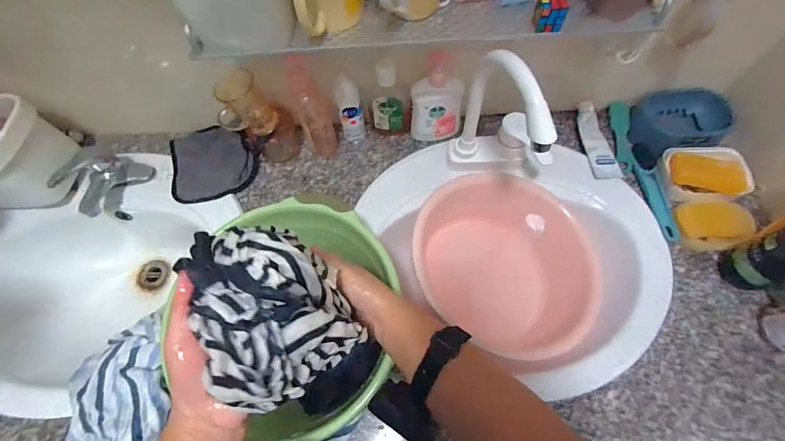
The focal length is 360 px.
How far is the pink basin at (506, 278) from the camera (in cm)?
60.8
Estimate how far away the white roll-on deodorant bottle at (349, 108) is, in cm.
67.0
